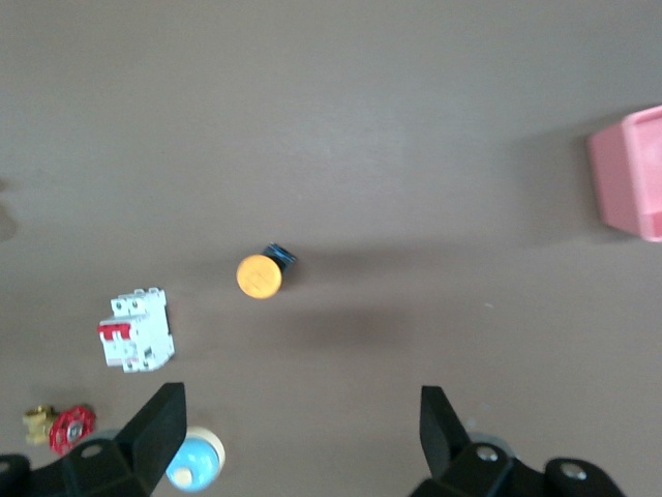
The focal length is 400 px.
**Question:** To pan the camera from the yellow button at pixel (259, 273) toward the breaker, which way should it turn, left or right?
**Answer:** Left

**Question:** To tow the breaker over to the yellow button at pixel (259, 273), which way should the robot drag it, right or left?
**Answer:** Right

